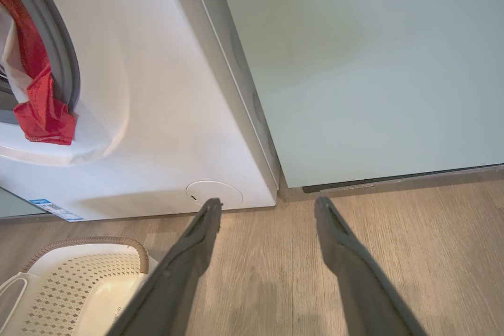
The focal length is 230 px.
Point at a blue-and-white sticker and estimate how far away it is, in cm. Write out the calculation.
Pixel: (43, 203)
Edge pixels: (35, 199), (77, 220)
Apparent size = √((77 - 35)² + (220 - 199)²) = 47 px
Physical size ≈ 11.2 cm
Depth = focal length × physical size / apparent size = 230 × 11.2 / 47 = 54.8 cm
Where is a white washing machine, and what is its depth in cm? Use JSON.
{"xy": [170, 149], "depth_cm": 35.0}
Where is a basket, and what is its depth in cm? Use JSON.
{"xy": [83, 277], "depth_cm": 46.9}
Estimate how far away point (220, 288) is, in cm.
43.1
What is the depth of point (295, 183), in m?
0.413
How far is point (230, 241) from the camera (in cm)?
48.8
